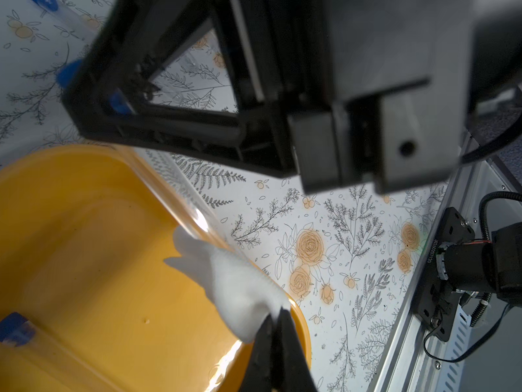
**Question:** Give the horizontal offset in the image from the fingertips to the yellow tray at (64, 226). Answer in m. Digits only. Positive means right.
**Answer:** -0.173

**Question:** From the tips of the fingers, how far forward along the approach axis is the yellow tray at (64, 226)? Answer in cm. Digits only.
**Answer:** 9.0

